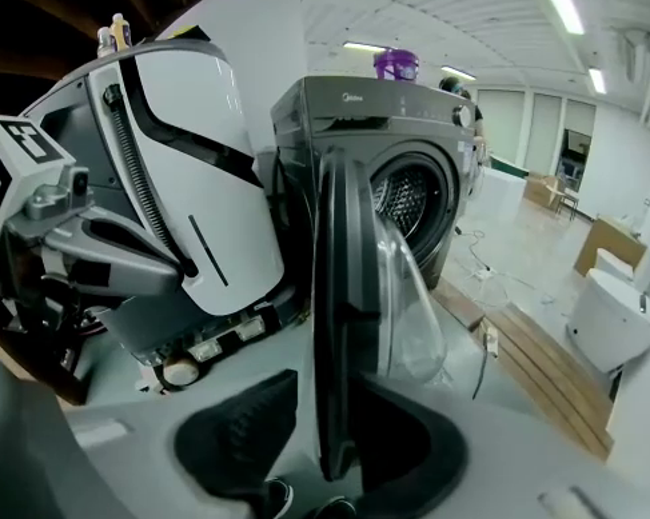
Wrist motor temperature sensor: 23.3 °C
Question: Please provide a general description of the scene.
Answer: The photo shows a bright indoor space with a grey front-loading appliance whose round door is open, beside a large white and grey machine fitted with a ribbed hose. A purple container rests on top of the appliance. Wooden planks, cardboard boxes and a white toilet are visible on the right, and two dark gripper fingers appear at the bottom.

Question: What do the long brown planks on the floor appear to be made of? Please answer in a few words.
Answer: They appear to be wood.

Question: Camera distance of the surface at (x=505, y=255)? Measure in centimetres.
Answer: 162.9

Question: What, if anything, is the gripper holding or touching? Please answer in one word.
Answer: Door

Question: Work out how far the dark washing machine at (x=350, y=132) is from the camera's viewpoint. Measure in centimetres.
Answer: 42.3

Question: how far away is the dark washing machine at (x=350, y=132) from the surface at (x=192, y=122)
Measure in centimetres.
Answer: 37.3

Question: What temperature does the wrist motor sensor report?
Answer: 23.3 °C

